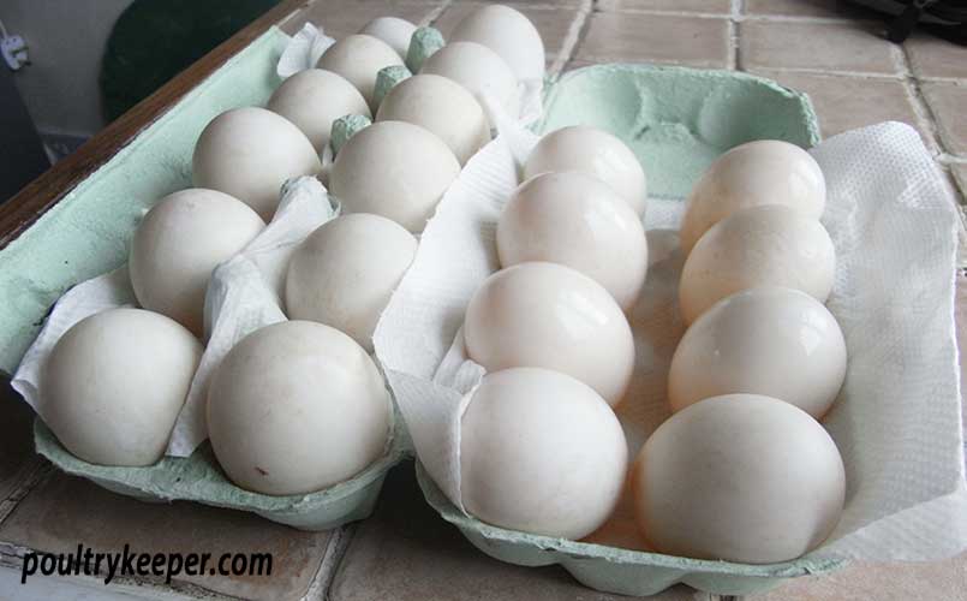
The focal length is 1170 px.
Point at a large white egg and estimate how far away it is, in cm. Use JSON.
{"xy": [738, 481], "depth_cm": 30.6}
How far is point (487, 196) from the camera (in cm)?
40.0
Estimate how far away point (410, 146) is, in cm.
39.0
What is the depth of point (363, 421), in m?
0.325
